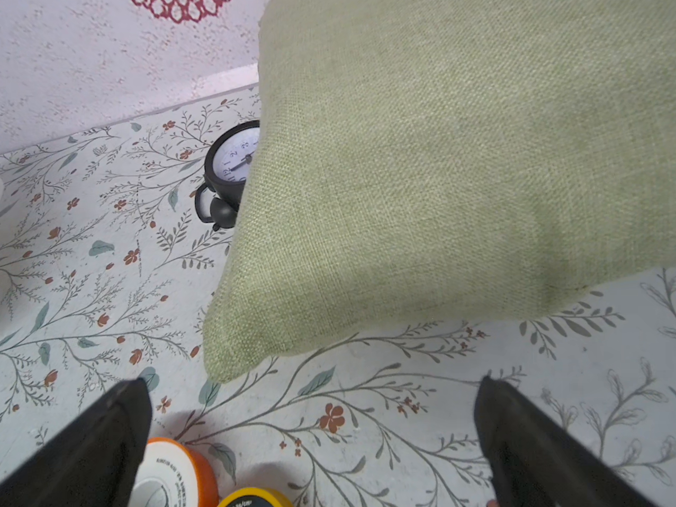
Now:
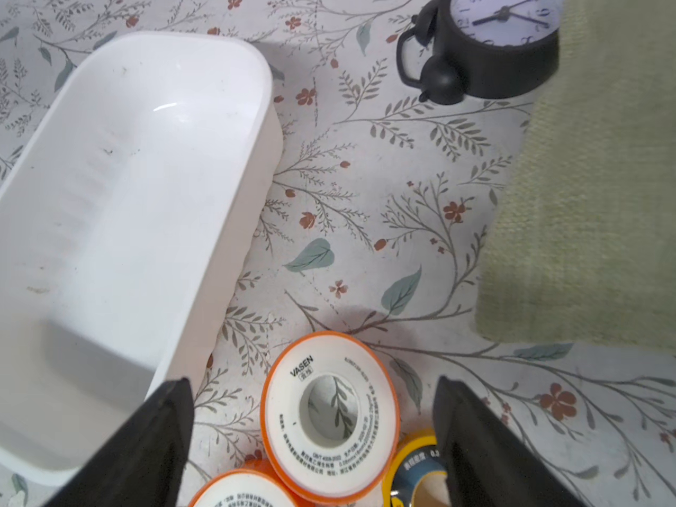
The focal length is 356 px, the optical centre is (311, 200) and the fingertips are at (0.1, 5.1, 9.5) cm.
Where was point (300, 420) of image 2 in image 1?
out of view
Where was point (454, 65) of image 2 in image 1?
[227, 200]
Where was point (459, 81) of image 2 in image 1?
[233, 209]
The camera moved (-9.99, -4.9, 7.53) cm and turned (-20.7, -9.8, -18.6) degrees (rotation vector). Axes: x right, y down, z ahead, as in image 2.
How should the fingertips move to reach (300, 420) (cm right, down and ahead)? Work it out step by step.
Same point in image 1: out of view, so can't triangulate
Depth by eye ~ 18.9 cm
Right of the camera ~ -0.6 cm
Down from the camera ~ 10.9 cm
Offset = (right, down, depth) - fingertips = (-0.6, 10.9, 18.9) - (0.1, 5.1, 9.5) = (-0.7, 5.8, 9.4) cm
Is that point where the fingertips would close? no
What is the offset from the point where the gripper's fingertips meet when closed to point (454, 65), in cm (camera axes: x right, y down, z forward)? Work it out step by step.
Same point in image 1: (227, 200)
Lens distortion: small
Corrected for the turn = (227, 200) rotated by (20.7, 9.8, 18.6) degrees = (311, 50)
Disparity in x = 311 - 454 = -143 px
Pixels from centre = 311 - 311 = 0 px
Depth = (focal length * move right - pixels from centre * move ahead) / disparity = (356 * (-9.99) - 0 * 7.53) / (-143) = (-3556.44 - 0) / (-143) = -3556.44 / (-143) = 24.9 cm
Right of the camera ~ 10.1 cm
Down from the camera ~ -8.8 cm
Offset = (right, down, depth) - fingertips = (10.1, -8.8, 24.9) - (0.1, 5.1, 9.5) = (10.0, -13.9, 15.4) cm
Is that point where the fingertips would close? no
